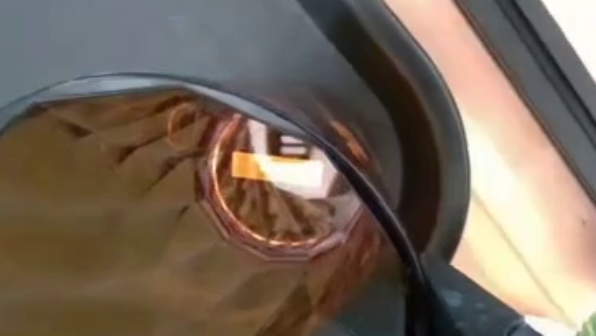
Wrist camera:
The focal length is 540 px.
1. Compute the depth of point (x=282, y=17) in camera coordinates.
Point (x=282, y=17) sits about 195 mm away.
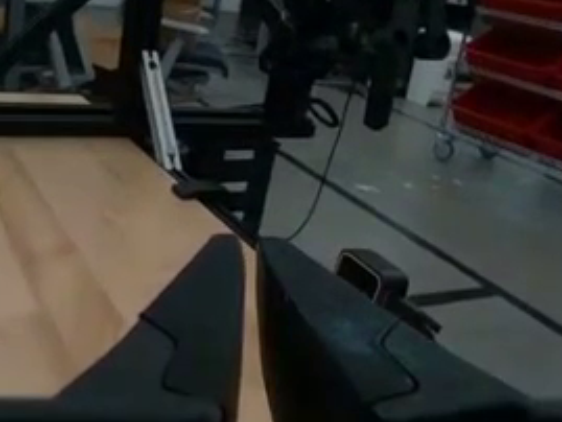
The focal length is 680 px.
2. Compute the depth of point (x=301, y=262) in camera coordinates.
Point (x=301, y=262) sits about 97 mm away.
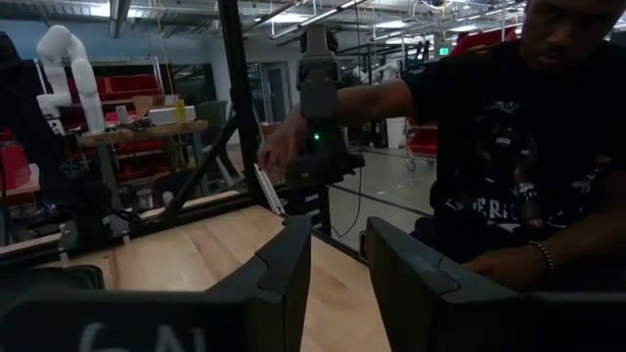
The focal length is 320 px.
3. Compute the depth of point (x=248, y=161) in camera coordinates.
Point (x=248, y=161) sits about 788 mm away.
